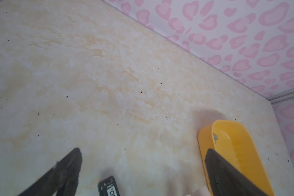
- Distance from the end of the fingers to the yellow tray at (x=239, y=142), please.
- 44.7 cm
